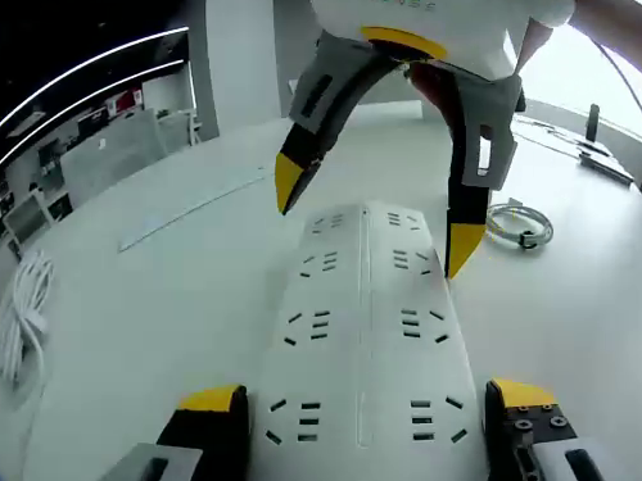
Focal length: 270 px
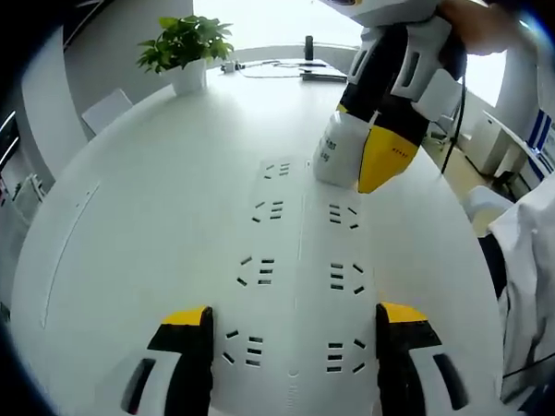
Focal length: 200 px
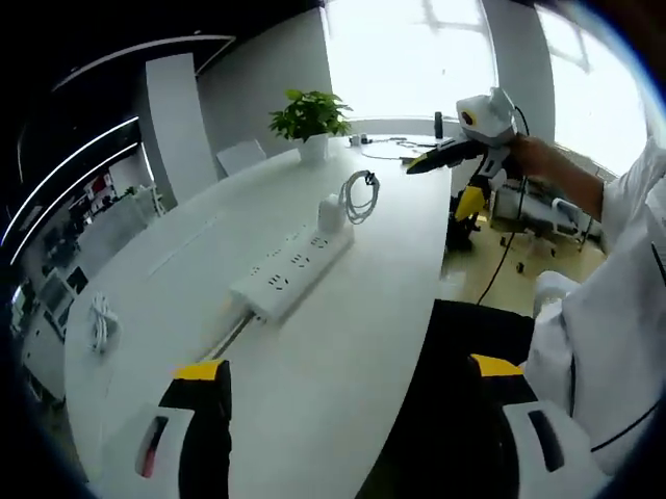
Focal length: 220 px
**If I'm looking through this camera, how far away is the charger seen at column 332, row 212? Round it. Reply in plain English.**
About 0.31 meters from the camera.

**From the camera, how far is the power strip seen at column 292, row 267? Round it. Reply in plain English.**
Maybe 0.29 meters.

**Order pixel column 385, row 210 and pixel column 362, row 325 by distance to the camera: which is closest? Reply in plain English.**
I'd say pixel column 362, row 325.

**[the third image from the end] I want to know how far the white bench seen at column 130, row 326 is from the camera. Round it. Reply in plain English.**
0.17 meters, roughly.

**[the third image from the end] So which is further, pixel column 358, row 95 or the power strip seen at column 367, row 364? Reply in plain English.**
I'd go with pixel column 358, row 95.

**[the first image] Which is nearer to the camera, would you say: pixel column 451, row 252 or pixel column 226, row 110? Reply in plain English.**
Pixel column 451, row 252 is the nearer one.

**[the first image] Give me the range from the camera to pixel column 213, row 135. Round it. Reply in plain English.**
Roughly 2.43 meters.

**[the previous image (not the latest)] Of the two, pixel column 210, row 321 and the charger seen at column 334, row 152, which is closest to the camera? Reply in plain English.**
Looks like pixel column 210, row 321.

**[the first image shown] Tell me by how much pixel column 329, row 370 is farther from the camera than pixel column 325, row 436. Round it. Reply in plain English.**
It's 0.02 meters deeper.

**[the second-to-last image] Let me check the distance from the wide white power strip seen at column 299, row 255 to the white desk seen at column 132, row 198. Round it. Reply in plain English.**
It's about 0.23 meters.

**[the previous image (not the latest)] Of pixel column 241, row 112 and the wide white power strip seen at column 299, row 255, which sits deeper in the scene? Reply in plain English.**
Pixel column 241, row 112 is further away.

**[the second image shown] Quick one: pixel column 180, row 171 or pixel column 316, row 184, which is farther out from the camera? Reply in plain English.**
Pixel column 180, row 171 sits farther back.

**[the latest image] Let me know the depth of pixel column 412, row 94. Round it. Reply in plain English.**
Roughly 1.60 meters from the viewpoint.

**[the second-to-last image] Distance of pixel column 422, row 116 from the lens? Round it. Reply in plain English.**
0.08 meters from the camera.

